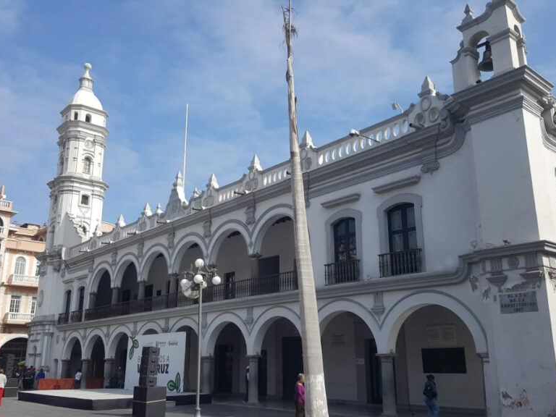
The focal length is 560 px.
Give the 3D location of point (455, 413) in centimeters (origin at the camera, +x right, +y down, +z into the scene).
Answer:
(481, 556, 1499)

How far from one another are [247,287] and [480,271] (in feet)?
29.9

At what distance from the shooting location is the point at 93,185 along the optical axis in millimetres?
34199

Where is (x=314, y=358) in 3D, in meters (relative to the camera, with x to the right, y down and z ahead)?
(0.64, 2.61, 9.63)

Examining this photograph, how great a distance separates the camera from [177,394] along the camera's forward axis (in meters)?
18.4

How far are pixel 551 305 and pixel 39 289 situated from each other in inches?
1232

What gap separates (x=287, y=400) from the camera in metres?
19.7

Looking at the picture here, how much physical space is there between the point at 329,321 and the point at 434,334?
306cm

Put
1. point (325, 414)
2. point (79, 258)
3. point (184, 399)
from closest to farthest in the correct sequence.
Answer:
point (325, 414)
point (184, 399)
point (79, 258)

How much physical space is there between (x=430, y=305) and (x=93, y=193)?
79.7 feet

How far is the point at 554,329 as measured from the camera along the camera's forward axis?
444 inches

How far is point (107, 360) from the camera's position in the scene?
26.4m

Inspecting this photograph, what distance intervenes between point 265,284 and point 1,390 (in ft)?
30.4

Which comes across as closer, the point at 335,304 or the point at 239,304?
the point at 335,304

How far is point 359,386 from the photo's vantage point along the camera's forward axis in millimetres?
17539

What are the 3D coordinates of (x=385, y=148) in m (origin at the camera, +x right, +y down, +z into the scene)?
(3.00, -1.68, 15.45)

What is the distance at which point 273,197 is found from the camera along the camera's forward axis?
18955 mm

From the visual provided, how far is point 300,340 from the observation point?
2043 centimetres

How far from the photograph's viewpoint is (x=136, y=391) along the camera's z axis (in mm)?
14252

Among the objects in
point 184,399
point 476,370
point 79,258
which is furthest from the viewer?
point 79,258

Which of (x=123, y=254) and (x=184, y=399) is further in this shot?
(x=123, y=254)

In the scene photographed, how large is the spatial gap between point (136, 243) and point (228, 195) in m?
7.41

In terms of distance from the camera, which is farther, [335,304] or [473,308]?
[335,304]
